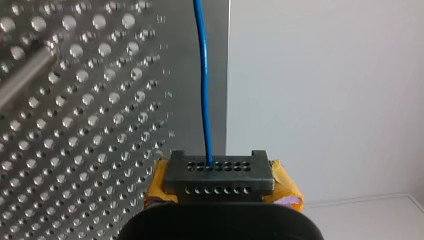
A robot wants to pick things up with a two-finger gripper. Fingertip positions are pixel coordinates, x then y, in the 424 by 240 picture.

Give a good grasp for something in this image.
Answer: [[26, 60], [69, 55]]

